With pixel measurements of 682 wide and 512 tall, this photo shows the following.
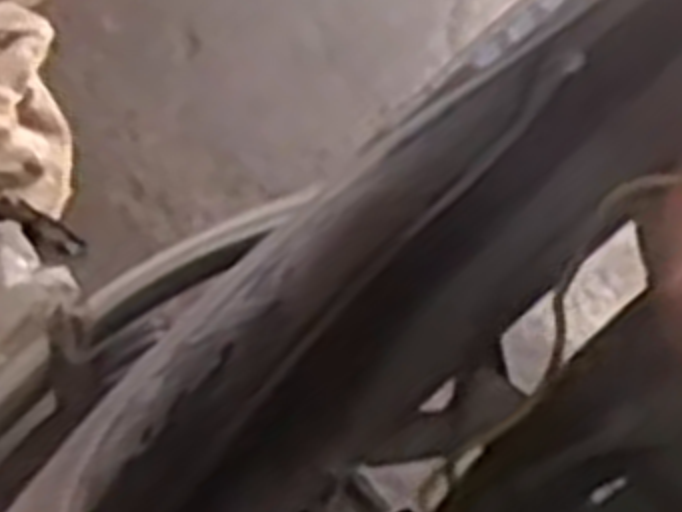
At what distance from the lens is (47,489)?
1.252ft

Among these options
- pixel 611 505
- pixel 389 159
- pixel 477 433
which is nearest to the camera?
pixel 389 159

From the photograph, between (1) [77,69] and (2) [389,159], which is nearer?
(2) [389,159]

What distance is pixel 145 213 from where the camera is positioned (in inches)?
48.98

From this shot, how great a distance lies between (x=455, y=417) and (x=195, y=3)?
2.634 ft

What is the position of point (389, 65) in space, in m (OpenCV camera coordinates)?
(0.041, -0.163, 1.368)

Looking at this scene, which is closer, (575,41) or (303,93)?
(575,41)

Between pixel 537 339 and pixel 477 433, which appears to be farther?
pixel 537 339

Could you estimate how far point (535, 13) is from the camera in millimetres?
545

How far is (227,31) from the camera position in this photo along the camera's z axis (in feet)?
4.411

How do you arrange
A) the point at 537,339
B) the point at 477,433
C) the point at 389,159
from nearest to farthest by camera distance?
the point at 389,159 → the point at 477,433 → the point at 537,339

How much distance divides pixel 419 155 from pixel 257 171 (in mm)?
817

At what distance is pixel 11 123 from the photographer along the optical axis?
3.995ft

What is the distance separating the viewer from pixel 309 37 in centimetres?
136.2

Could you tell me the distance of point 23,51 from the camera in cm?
126.8

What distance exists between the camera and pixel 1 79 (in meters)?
1.238

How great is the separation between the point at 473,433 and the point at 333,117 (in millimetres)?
722

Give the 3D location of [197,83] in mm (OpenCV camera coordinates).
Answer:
(-117, -141, 1298)

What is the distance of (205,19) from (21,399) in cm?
71.6

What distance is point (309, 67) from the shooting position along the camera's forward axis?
1345mm

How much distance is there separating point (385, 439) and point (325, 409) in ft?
0.099

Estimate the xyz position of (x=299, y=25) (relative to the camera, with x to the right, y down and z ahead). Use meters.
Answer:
(-0.036, -0.197, 1.365)
